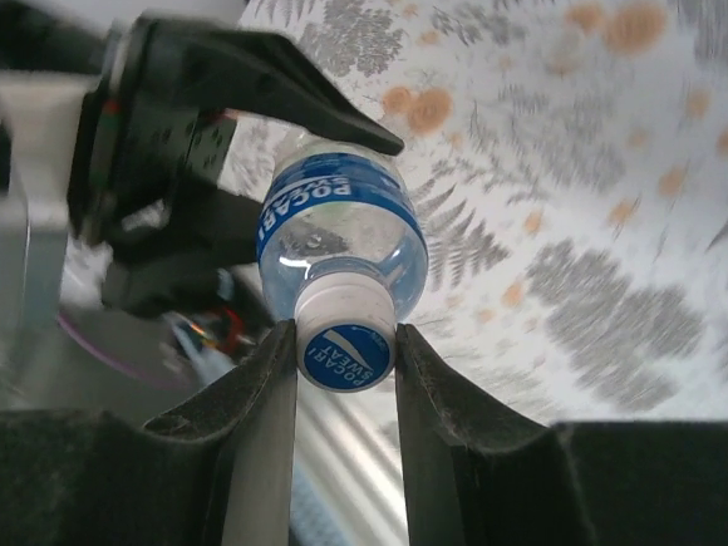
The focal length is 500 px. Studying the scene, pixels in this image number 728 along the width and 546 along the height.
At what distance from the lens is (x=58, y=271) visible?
12.8cm

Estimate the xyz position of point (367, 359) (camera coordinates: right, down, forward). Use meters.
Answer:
(0.001, 0.019, 0.109)

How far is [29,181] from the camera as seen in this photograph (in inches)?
4.70

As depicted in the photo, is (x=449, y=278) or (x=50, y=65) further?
(x=449, y=278)

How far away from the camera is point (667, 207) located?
338 mm

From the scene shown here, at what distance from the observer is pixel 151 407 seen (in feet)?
2.014

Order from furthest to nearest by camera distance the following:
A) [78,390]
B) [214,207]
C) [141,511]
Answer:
1. [78,390]
2. [214,207]
3. [141,511]

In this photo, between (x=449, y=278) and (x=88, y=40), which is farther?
(x=449, y=278)

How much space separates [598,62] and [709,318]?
0.207 m

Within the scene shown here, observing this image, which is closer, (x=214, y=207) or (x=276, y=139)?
(x=214, y=207)

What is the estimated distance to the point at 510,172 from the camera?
16.01 inches

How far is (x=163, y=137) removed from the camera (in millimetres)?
183

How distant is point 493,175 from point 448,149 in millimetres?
52

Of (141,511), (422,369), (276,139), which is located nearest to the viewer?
(141,511)

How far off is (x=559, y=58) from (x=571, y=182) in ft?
0.354

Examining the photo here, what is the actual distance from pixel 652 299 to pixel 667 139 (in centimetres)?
11.3

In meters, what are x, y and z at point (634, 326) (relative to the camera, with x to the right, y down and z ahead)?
(0.183, 0.037, 0.336)

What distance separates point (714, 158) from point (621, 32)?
124 mm

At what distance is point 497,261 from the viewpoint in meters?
0.400

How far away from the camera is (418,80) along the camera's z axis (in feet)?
1.563

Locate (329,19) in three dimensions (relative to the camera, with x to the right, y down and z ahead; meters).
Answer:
(-0.040, -0.293, 0.564)

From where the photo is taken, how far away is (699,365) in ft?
1.025
